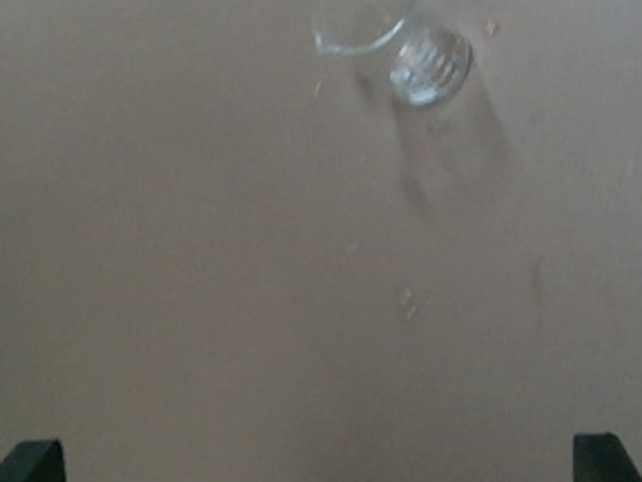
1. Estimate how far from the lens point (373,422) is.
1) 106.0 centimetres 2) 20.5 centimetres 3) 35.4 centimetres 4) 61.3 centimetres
3
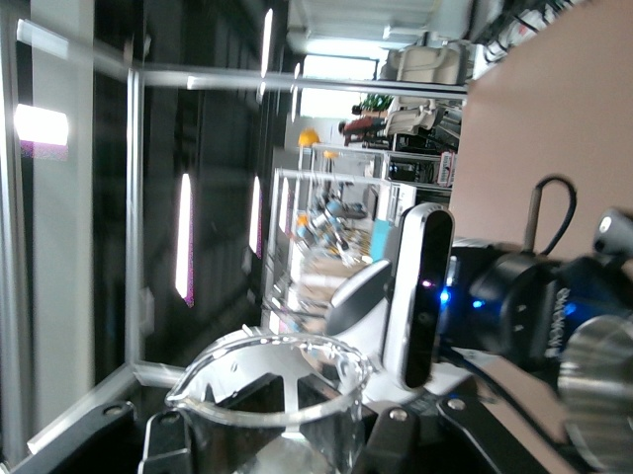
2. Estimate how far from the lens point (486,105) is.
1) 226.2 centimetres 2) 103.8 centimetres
2
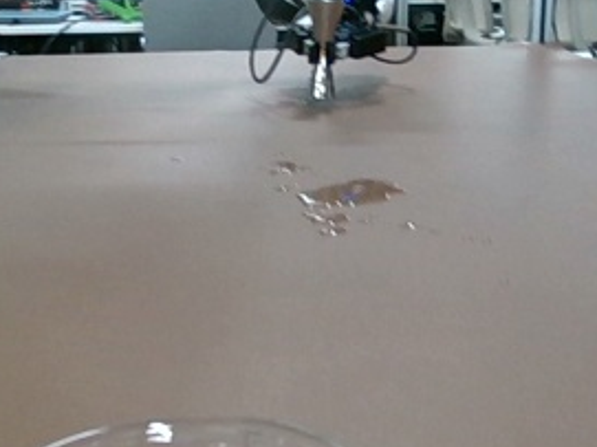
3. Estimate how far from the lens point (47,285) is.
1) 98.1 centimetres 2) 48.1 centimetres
2
